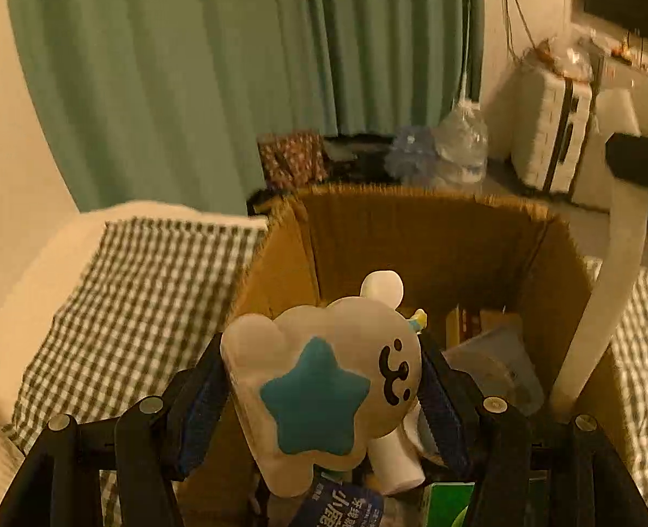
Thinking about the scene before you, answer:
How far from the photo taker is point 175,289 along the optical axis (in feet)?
1.25

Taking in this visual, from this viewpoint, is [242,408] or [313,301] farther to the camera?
[313,301]

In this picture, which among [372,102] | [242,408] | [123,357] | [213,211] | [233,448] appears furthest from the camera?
[372,102]

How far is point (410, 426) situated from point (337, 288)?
160mm

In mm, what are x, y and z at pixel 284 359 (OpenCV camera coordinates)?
(-10, 25, 85)

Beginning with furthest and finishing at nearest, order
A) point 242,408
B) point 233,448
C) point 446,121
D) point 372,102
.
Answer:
1. point 372,102
2. point 446,121
3. point 233,448
4. point 242,408

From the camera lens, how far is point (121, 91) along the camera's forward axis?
59.5cm

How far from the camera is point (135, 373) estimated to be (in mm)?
312

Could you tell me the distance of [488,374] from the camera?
8.21 inches

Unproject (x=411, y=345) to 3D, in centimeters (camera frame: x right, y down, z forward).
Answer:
(2.5, 2.4, 9.3)

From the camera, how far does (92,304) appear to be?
1.229ft

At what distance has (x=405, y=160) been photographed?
4.697 ft

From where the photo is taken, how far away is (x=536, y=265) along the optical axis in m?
0.24

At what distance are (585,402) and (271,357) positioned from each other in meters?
0.20

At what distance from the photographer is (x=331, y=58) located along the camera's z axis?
1628 millimetres

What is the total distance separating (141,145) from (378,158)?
4.197ft

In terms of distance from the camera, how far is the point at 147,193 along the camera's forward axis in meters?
0.77

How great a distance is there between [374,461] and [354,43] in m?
1.93

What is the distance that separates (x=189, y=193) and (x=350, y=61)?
130.0 centimetres

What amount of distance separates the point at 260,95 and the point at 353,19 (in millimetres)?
764

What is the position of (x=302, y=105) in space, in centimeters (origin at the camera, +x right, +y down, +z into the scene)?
(-11.4, -85.2, 167.5)

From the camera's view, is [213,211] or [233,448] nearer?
[233,448]

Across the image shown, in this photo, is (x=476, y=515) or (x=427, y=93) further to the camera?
(x=427, y=93)
